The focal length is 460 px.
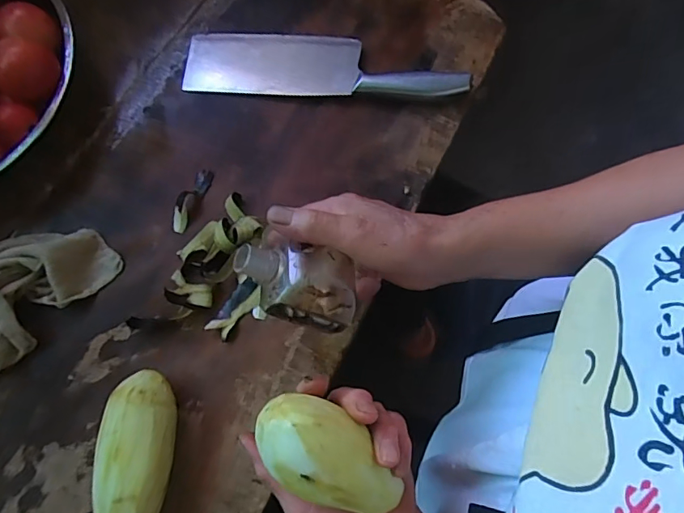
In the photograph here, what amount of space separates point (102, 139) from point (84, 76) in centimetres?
6.5

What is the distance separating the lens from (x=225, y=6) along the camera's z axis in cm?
52.0

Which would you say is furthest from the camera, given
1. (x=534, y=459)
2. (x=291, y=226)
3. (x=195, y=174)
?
(x=195, y=174)

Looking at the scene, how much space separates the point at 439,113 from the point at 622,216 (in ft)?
0.772

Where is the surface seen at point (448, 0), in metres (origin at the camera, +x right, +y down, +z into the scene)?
(0.122, -0.292, 0.524)

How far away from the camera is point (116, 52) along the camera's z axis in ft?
1.601

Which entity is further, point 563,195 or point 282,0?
point 282,0

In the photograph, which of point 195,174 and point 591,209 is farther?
point 195,174

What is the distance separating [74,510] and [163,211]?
251mm

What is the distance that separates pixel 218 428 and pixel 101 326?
13.6 cm

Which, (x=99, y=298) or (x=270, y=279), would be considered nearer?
(x=270, y=279)

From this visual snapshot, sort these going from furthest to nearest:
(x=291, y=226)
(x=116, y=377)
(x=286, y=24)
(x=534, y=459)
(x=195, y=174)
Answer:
1. (x=286, y=24)
2. (x=195, y=174)
3. (x=116, y=377)
4. (x=291, y=226)
5. (x=534, y=459)

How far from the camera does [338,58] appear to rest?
18.86 inches

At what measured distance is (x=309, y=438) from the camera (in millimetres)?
239

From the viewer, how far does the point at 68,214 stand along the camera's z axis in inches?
17.08

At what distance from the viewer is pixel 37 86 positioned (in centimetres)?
42.8

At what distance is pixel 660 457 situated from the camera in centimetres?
19.0

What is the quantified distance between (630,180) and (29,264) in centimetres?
46.5

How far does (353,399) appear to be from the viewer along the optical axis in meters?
0.270

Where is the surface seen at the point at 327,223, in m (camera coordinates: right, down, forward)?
(-0.009, -0.020, 0.281)

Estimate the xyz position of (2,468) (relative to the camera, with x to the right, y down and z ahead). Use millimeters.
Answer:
(-265, 166, 371)

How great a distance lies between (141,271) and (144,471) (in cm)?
17.2

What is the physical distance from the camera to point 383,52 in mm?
497
